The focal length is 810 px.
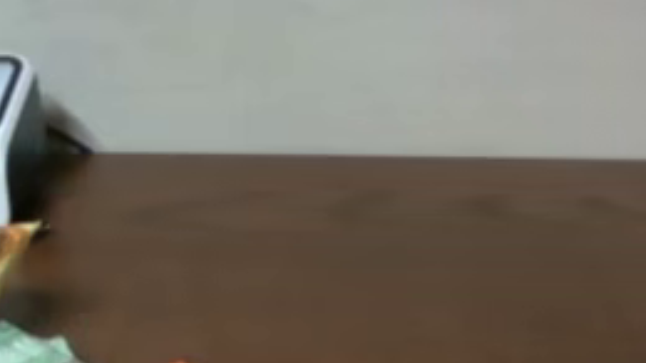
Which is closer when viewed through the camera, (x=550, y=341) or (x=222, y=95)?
(x=550, y=341)

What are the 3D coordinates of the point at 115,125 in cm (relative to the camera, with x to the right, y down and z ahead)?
(-15.9, -4.2, 61.3)

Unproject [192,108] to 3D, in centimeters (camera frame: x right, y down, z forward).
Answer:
(-9.9, -5.4, 60.7)

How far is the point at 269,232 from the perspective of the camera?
0.505 metres

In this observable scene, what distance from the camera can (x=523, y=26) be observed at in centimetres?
58.4

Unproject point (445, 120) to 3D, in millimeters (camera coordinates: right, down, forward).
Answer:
(88, -43, 611)

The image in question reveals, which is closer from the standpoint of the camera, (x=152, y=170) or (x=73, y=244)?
(x=73, y=244)

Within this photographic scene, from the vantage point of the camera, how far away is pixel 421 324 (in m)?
0.417

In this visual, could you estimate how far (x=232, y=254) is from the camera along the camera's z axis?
478 mm

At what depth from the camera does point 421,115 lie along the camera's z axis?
60.9cm

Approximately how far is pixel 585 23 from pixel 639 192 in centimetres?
12.1

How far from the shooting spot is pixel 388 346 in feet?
1.307

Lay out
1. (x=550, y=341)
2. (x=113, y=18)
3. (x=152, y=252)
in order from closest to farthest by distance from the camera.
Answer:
(x=550, y=341) → (x=152, y=252) → (x=113, y=18)

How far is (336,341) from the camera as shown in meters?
0.401

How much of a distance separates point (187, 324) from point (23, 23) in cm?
29.2

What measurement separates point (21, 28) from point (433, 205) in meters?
0.320

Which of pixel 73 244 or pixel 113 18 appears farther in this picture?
pixel 113 18

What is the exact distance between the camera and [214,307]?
1.401 feet

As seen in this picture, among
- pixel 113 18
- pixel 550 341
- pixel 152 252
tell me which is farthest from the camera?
pixel 113 18

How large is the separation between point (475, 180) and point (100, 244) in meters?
0.262

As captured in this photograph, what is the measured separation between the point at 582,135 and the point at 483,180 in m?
0.092

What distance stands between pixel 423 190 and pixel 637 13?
0.185m

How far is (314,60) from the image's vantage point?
59.4cm
